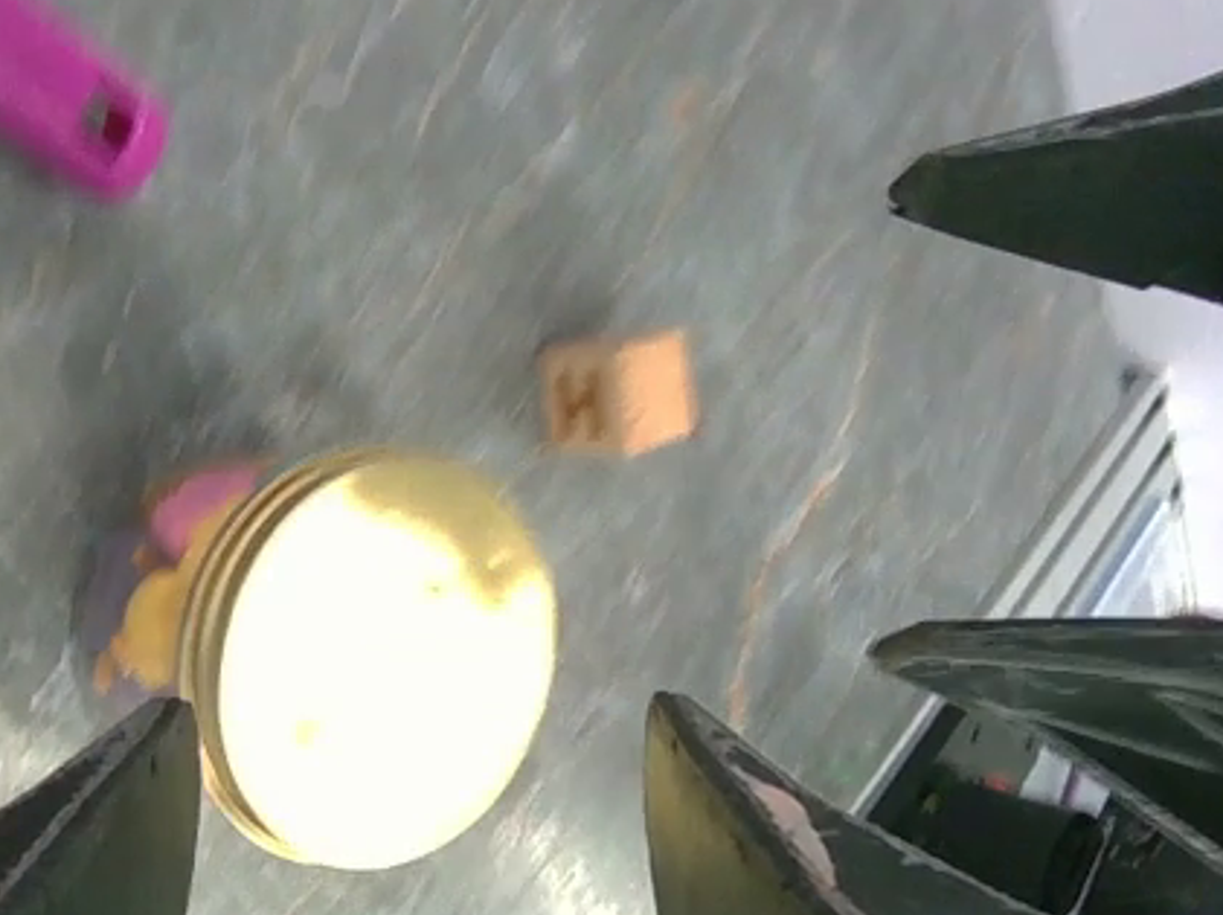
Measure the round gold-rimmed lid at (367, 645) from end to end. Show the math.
Actual span ≈ 8.1 cm
Endpoints: (367, 451), (367, 867)
Apparent span = 867 - 451 = 416 px
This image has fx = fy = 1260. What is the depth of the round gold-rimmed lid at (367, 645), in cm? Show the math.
Distance = focal length · actual span / apparent span = 1260 · 8.1 / 416 = 24.5 cm
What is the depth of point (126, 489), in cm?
27.8
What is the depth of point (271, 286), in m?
0.298
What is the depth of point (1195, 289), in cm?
23.3
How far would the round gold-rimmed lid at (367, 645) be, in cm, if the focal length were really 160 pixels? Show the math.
Distance = focal length · actual span / apparent span = 160 · 8.1 / 416 = 3.1 cm
